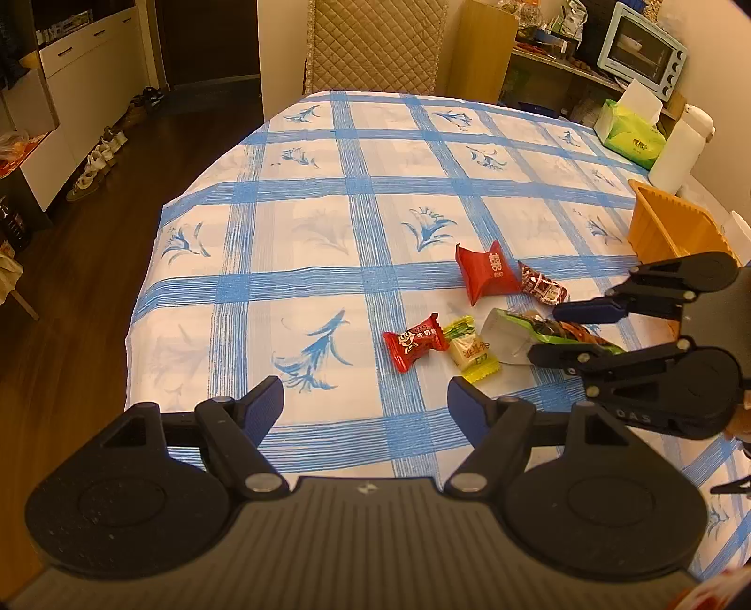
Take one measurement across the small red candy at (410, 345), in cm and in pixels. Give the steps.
Real size ≈ 3.8 cm
Edge pixels: (390, 354), (443, 333)
Apparent size = √((443 − 390)² + (354 − 333)²) = 57 px
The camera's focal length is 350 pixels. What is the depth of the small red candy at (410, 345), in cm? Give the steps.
Depth = focal length × real size ÷ apparent size = 350 × 3.8 ÷ 57 = 23.3 cm
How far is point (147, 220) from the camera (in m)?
1.34
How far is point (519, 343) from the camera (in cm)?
22.3
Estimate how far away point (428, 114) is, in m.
0.46
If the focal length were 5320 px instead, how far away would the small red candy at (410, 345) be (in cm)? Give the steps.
Depth = focal length × real size ÷ apparent size = 5320 × 3.8 ÷ 57 = 354.7 cm
